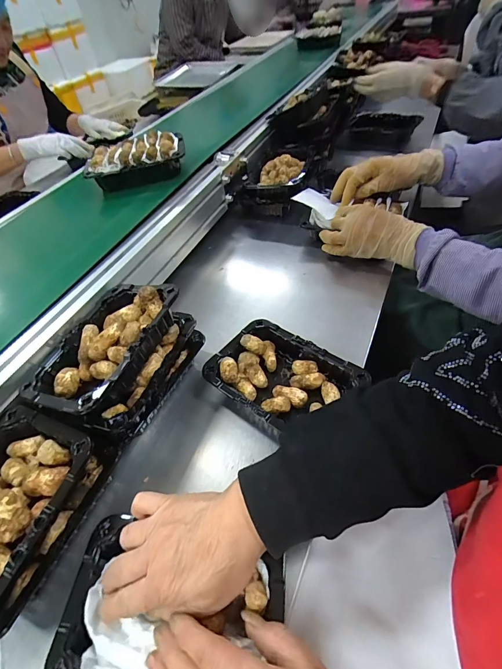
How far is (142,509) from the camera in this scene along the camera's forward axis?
1.019ft

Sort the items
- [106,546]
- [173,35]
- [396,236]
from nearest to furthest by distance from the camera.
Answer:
[106,546] < [396,236] < [173,35]

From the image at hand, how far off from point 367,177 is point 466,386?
0.513 metres

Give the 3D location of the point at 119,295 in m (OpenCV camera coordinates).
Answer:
(-0.180, -0.054, 0.467)

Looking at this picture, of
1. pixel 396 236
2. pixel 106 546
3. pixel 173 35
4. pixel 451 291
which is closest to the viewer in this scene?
pixel 106 546

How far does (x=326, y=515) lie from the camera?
27.9cm

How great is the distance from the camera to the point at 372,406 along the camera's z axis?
0.280m

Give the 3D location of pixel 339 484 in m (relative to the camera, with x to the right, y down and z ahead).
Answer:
(0.072, 0.123, 0.277)

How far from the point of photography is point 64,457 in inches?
14.16

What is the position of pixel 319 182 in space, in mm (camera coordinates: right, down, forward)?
(161, -360, 805)

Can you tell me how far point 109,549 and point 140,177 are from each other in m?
0.595

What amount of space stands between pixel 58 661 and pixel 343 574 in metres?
0.257

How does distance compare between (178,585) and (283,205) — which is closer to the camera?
(178,585)

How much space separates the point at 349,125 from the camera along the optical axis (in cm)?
104.8

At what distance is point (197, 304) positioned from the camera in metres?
0.680

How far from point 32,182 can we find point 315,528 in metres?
1.349

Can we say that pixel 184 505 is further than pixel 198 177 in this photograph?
No

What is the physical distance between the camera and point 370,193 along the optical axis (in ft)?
2.148

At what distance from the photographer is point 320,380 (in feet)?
1.440

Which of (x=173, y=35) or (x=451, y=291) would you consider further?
(x=173, y=35)

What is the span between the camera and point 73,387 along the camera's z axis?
391 millimetres

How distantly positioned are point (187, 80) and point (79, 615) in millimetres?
1652

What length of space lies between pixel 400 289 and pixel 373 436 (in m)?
0.437
